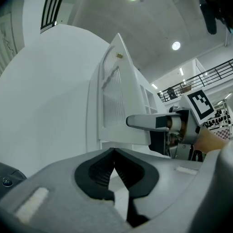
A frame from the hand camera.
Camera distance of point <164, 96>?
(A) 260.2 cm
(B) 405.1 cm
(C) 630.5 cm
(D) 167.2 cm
B
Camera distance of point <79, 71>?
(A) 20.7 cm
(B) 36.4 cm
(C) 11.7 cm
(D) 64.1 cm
D
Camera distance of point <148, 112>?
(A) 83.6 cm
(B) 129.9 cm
A
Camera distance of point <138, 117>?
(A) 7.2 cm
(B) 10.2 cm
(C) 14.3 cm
C
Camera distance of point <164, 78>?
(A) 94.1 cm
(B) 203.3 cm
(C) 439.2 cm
C
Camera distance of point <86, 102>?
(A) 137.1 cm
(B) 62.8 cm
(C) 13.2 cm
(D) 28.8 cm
B
